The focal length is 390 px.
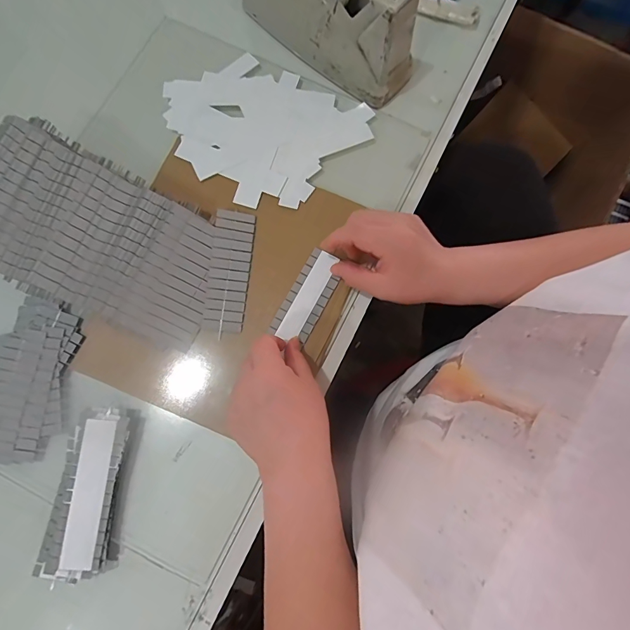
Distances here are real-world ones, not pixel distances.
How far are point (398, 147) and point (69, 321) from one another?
392 mm

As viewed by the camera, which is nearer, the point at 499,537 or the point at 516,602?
the point at 516,602

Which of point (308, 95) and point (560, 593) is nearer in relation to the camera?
point (560, 593)

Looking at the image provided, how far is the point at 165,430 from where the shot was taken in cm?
38.2

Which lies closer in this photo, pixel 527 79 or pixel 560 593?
pixel 560 593

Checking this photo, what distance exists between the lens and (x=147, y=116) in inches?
17.09

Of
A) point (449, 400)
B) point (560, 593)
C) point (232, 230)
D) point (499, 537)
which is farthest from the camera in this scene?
point (232, 230)

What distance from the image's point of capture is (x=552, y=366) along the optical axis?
9.96 inches

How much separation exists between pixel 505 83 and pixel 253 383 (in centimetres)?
97.0

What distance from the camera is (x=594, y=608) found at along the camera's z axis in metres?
0.165

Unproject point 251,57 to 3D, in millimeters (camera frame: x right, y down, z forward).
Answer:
(-74, -297, 446)

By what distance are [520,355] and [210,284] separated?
282 mm

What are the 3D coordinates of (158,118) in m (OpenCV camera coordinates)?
(-0.176, -0.220, 0.434)

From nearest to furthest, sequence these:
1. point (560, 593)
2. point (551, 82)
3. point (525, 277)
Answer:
point (560, 593)
point (525, 277)
point (551, 82)

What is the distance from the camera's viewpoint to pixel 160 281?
1.230 feet

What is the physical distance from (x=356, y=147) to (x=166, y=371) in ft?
1.026

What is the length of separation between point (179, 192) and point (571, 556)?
43.0cm

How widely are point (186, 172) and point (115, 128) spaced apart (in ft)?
0.328

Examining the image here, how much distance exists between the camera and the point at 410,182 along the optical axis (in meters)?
0.434

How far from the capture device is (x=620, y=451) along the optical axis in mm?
199

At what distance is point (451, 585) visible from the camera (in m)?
0.214

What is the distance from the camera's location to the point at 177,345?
378 millimetres

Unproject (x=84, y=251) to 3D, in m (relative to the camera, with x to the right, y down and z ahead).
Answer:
(-0.216, -0.060, 0.362)
